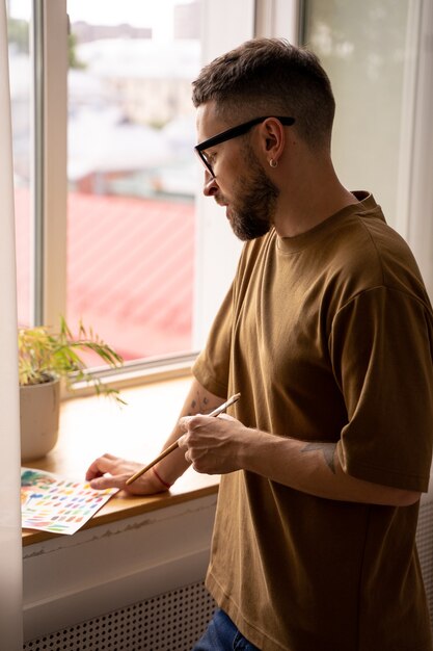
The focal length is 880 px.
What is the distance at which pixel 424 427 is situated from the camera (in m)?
1.26

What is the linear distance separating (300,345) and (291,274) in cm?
14

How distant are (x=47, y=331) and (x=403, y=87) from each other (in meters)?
1.14

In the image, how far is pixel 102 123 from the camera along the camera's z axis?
18.4 ft

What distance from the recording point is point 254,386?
149 centimetres

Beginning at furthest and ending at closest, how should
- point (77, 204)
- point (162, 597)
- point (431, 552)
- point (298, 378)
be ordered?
point (77, 204) > point (431, 552) > point (162, 597) > point (298, 378)

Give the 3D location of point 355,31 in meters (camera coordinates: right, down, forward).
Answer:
(0.39, -0.81, 2.44)

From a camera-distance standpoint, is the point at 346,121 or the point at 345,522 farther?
the point at 346,121

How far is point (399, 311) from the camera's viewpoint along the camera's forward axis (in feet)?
4.09

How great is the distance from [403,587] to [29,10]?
5.18 ft

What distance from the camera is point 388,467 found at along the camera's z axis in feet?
4.10

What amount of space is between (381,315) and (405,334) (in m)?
0.04

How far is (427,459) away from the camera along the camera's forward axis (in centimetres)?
127

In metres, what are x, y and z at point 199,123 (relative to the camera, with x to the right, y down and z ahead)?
(-0.03, -0.33, 1.45)

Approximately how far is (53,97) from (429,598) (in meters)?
1.67

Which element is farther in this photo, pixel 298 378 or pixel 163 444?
pixel 163 444

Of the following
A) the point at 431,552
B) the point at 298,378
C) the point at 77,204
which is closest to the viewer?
the point at 298,378

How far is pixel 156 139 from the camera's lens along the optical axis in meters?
6.66

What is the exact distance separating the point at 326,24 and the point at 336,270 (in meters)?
1.40

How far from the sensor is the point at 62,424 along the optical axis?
7.22 feet

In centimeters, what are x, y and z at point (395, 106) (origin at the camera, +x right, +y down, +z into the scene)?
(48, -59, 238)

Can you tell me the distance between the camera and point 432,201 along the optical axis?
2.28m

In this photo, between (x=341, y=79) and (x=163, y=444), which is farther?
(x=341, y=79)
